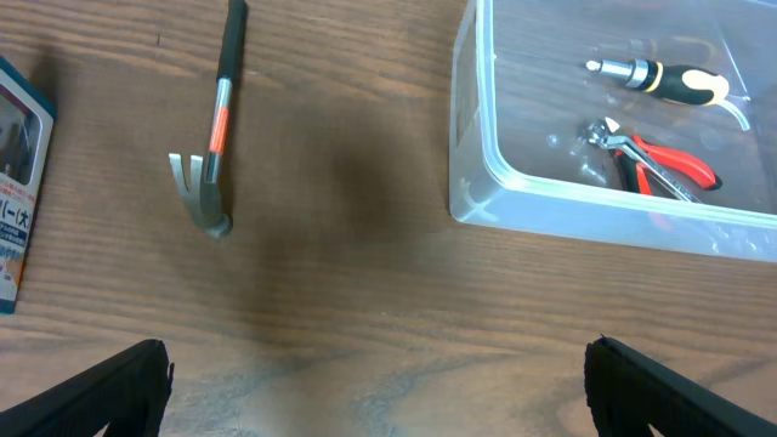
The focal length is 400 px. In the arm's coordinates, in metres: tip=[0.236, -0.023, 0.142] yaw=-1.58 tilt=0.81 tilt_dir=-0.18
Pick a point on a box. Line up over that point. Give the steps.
Box: at (28, 114)
Spot straight below the gripper: (342, 358)
Error right in the image ≈ -0.194 m
Error up in the image ≈ 0.135 m
Image right, in the arm's axes = (cos(yaw), sin(yaw)) = (cos(-1.58), sin(-1.58)) = (-0.009, -1.000)
Image up, in the arm's axes = (-sin(yaw), cos(yaw)) = (1.000, -0.009)
Move = error right × image right + error up × image up = -0.194 × (-0.009, -1.000) + 0.135 × (1.000, -0.009) = (0.137, 0.193) m
Goal = tip + move = (0.236, -0.023) + (0.137, 0.193) = (0.373, 0.170) m
Length of the move = √(0.137² + 0.193²) = 0.237 m
Lined up before moving (within 0.02 m)? 0.237 ≥ 0.02, so no
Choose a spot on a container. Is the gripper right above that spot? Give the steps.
Container: at (536, 180)
Spot straight below the gripper: (342, 358)
Error right in the image ≈ 0.080 m
Error up in the image ≈ 0.080 m
Image right, in the arm's axes = (cos(yaw), sin(yaw)) = (cos(-1.58), sin(-1.58)) = (-0.009, -1.000)
Image up, in the arm's axes = (-sin(yaw), cos(yaw)) = (1.000, -0.009)
Move = error right × image right + error up × image up = 0.080 × (-0.009, -1.000) + 0.080 × (1.000, -0.009) = (0.079, -0.081) m
Goal = tip + move = (0.236, -0.023) + (0.079, -0.081) = (0.315, -0.104) m
Length of the move = √(0.079² + (-0.081)²) = 0.113 m
Lined up (within 0.02 m)? 0.113 ≥ 0.02, so no
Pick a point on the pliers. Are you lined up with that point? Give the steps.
Pliers: at (644, 158)
Spot straight below the gripper: (342, 358)
Error right in the image ≈ 0.221 m
Error up in the image ≈ 0.145 m
Image right, in the arm's axes = (cos(yaw), sin(yaw)) = (cos(-1.58), sin(-1.58)) = (-0.009, -1.000)
Image up, in the arm's axes = (-sin(yaw), cos(yaw)) = (1.000, -0.009)
Move = error right × image right + error up × image up = 0.221 × (-0.009, -1.000) + 0.145 × (1.000, -0.009) = (0.143, -0.222) m
Goal = tip + move = (0.236, -0.023) + (0.143, -0.222) = (0.379, -0.245) m
Length of the move = √(0.143² + (-0.222)²) = 0.264 m
Lined up (within 0.02 m)? 0.264 ≥ 0.02, so no
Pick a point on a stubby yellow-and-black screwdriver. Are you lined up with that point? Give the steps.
Stubby yellow-and-black screwdriver: at (681, 84)
Spot straight below the gripper: (342, 358)
Error right in the image ≈ 0.273 m
Error up in the image ≈ 0.220 m
Image right, in the arm's axes = (cos(yaw), sin(yaw)) = (cos(-1.58), sin(-1.58)) = (-0.009, -1.000)
Image up, in the arm's axes = (-sin(yaw), cos(yaw)) = (1.000, -0.009)
Move = error right × image right + error up × image up = 0.273 × (-0.009, -1.000) + 0.220 × (1.000, -0.009) = (0.218, -0.275) m
Goal = tip + move = (0.236, -0.023) + (0.218, -0.275) = (0.454, -0.298) m
Length of the move = √(0.218² + (-0.275)²) = 0.351 m
Lined up (within 0.02 m)? 0.351 ≥ 0.02, so no
